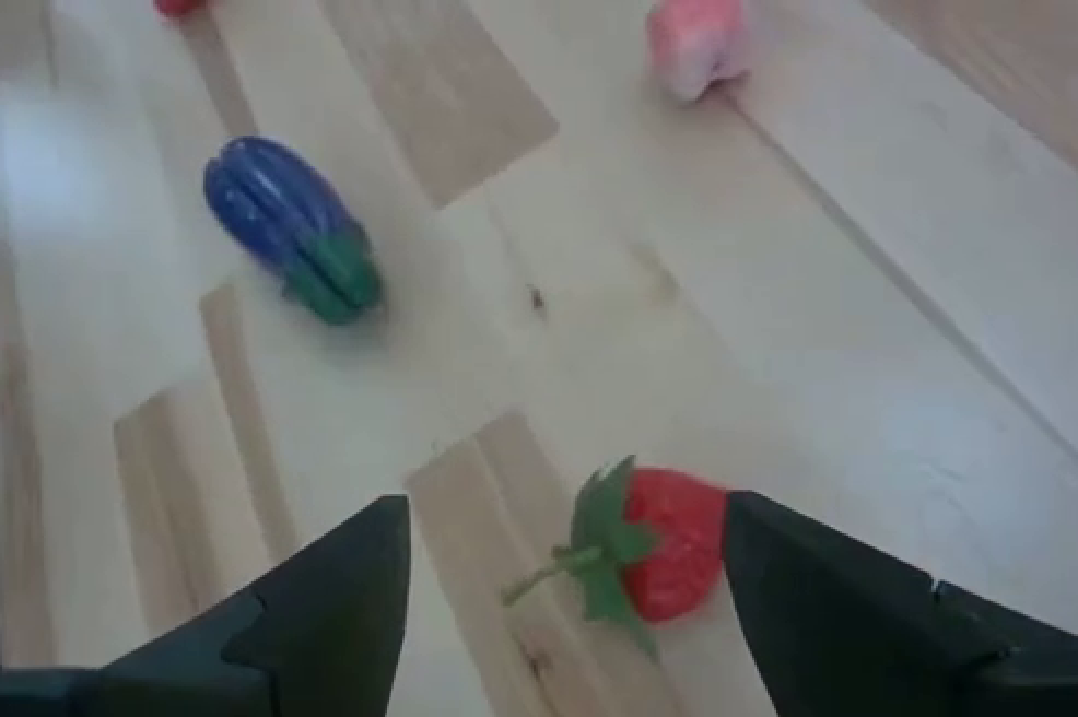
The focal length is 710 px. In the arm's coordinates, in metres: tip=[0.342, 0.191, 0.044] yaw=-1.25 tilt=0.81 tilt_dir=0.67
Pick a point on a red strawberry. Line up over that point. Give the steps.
Red strawberry: pixel (650, 549)
Going straight down, the gripper lands at: (620, 560)
Gap right in the image ≈ 0.006 m
Gap up in the image ≈ 0.001 m
Image right, in the arm's axes = (cos(yaw), sin(yaw)) = (cos(-1.25), sin(-1.25)) = (0.315, -0.949)
Image up, in the arm's axes = (-sin(yaw), cos(yaw)) = (0.949, 0.315)
Move = gap right × image right + gap up × image up = 0.006 × (0.315, -0.949) + 0.001 × (0.949, 0.315) = (0.003, -0.005) m
New position = tip + move = (0.342, 0.191) + (0.003, -0.005) = (0.345, 0.186) m
Length of the move = √(0.003² + (-0.005)²) = 0.006 m
Lined up before the move (within 0.02 m)? 0.006 < 0.02, so yes
